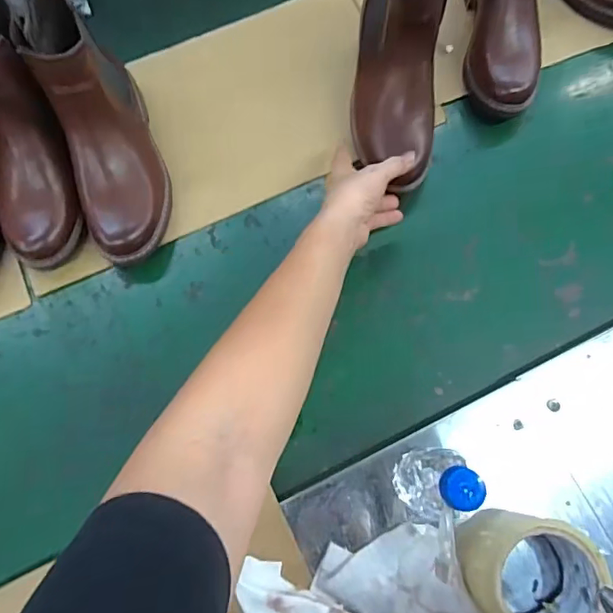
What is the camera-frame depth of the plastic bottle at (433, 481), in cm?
43.4
